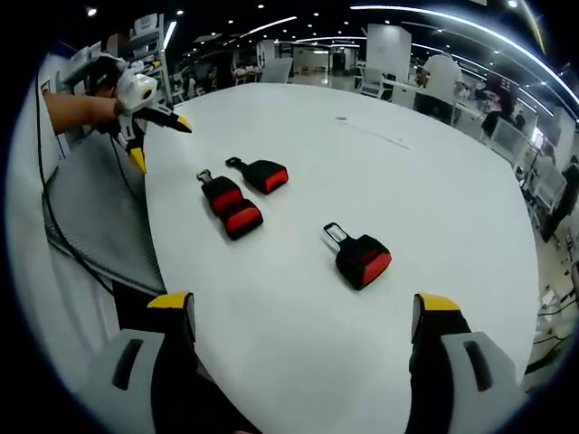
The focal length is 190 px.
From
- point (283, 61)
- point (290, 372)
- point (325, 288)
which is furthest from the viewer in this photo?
point (283, 61)

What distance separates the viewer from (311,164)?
0.388 m

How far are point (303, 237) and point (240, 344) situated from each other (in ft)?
0.503

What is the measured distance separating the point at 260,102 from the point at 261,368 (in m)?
0.925

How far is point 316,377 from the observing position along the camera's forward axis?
127 millimetres

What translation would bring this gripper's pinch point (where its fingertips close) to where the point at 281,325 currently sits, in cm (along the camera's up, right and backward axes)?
(-4.5, -1.6, -4.2)

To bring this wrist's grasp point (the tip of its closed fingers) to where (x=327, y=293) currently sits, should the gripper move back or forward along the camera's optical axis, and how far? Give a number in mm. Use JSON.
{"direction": "forward", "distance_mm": 67}

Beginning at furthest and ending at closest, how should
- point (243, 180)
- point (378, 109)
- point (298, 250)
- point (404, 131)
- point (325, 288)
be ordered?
point (378, 109), point (404, 131), point (243, 180), point (298, 250), point (325, 288)

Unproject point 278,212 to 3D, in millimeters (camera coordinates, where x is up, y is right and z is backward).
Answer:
(6, -23, -284)

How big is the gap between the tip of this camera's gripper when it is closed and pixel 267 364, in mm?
81

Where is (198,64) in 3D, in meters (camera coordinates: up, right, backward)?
(3.270, -2.039, -2.750)

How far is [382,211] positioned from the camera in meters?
0.283

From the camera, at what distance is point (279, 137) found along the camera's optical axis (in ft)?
1.582

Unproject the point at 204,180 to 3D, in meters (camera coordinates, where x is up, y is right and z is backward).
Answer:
(0.071, -0.171, -0.339)

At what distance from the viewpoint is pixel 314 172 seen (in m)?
0.364

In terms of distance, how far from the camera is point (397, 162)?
1.346ft

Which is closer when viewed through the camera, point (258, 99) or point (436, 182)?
point (436, 182)

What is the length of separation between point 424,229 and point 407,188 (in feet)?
0.359

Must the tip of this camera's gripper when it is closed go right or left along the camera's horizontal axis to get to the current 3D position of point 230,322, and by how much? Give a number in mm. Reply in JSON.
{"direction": "left", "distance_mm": 69}

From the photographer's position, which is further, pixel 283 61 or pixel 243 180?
pixel 283 61

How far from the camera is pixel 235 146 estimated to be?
1.486ft

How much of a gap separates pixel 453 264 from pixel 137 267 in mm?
444

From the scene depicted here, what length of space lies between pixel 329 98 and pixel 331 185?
2.445 feet

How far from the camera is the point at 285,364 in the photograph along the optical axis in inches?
5.41

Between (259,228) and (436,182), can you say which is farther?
(436,182)

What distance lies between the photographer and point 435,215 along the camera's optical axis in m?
0.274

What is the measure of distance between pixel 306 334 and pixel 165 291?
17.9cm
